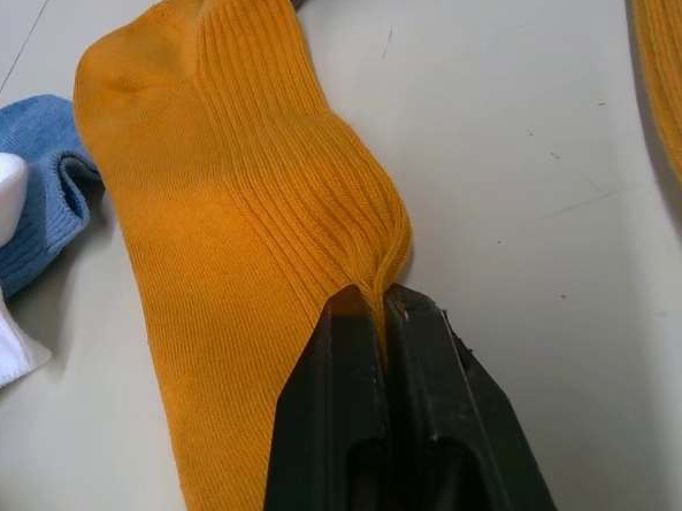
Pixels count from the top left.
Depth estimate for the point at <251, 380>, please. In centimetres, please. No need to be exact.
~10 centimeters
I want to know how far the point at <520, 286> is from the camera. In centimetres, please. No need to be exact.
~10 centimeters
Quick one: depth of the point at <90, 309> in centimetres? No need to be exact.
~15 centimeters
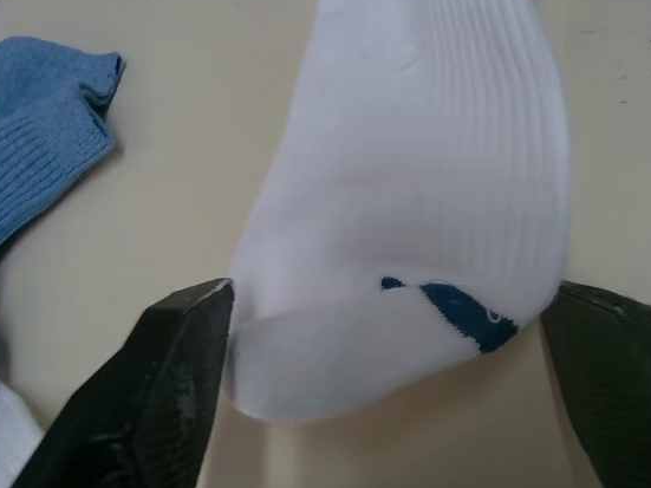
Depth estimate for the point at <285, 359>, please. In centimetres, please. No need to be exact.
~10 centimeters
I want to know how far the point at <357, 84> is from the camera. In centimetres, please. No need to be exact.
~14 centimeters
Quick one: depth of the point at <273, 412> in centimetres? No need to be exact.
~10 centimeters
